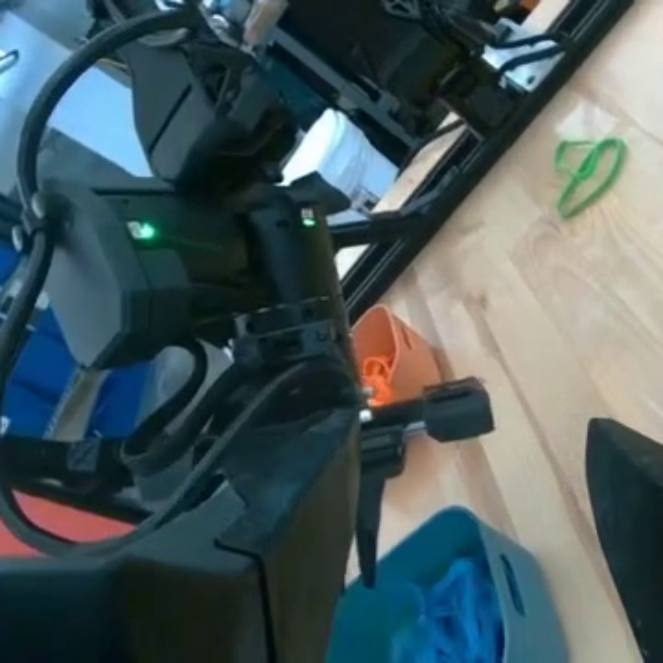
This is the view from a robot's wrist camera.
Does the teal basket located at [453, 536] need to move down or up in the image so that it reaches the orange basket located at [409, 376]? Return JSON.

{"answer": "up"}

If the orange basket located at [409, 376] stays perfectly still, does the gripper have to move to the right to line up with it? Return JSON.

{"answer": false}

